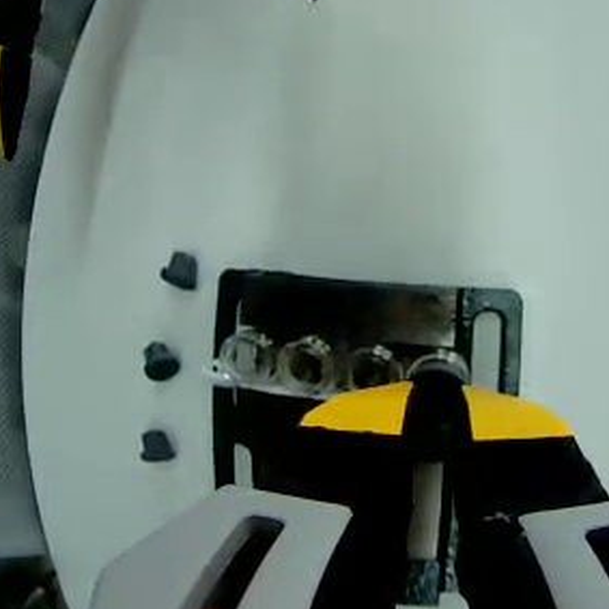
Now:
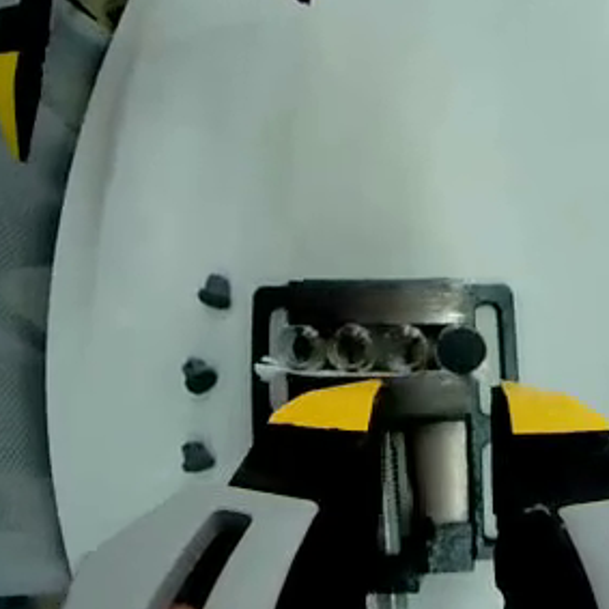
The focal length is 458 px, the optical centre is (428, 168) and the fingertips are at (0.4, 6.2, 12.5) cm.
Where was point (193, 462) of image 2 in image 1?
[152, 452]
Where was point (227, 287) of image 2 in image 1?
[193, 267]
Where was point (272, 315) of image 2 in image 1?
[238, 303]
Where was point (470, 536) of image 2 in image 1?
[438, 566]
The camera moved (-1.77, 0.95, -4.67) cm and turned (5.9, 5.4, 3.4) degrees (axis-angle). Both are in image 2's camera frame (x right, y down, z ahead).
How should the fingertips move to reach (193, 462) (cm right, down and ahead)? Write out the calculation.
In image 1: (152, 452)
Lens distortion: too large to triangulate
Depth by eye: about 17.9 cm
Right of the camera: about -12.3 cm
Down from the camera: about 15.3 cm
From the fingertips = (right, down, depth) - fingertips = (-12.3, 15.3, 17.9) - (0.4, 6.2, 12.5) = (-12.7, 9.1, 5.4) cm
Between the fingers? no
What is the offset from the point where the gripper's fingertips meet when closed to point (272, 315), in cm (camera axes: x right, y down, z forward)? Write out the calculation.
In image 1: (238, 303)
Lens distortion: large, but it mostly cancels out here
Corrected for the turn = (238, 303) rotated by (-5.9, -5.4, -3.4) degrees = (187, 377)
Shift in x = 187 - 272 = -85 px
Pixels from centre = 187 - 428 = -241 px
Depth = (focal length * move right - pixels from centre * move ahead) / shift = (458 * (-1.77) - (-241) * (-4.67)) / (-85) = (-810.66 - 1125.47) / (-85) = -1936.13 / (-85) = 22.8 cm
Right of the camera: about -8.5 cm
Down from the camera: about 7.9 cm
From the fingertips = (right, down, depth) - fingertips = (-8.5, 7.9, 22.8) - (0.4, 6.2, 12.5) = (-8.9, 1.7, 10.3) cm
Between the fingers? no
